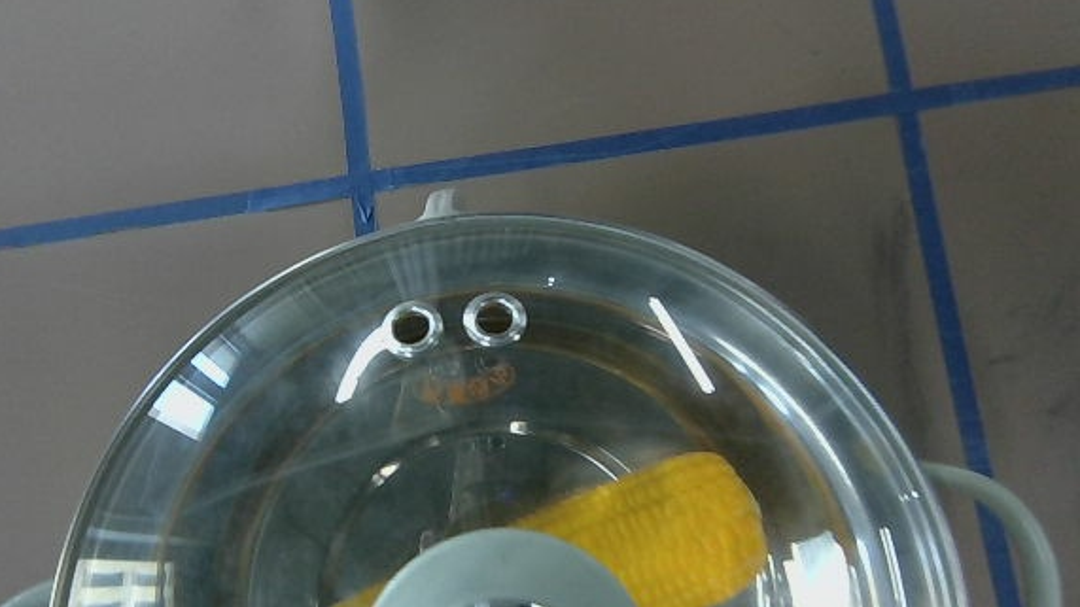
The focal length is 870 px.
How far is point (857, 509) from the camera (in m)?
0.240
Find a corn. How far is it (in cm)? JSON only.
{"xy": [674, 530], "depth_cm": 26.9}
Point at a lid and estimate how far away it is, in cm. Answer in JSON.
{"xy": [267, 543], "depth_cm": 29.2}
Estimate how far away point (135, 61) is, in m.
0.397
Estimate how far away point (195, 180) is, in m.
0.389
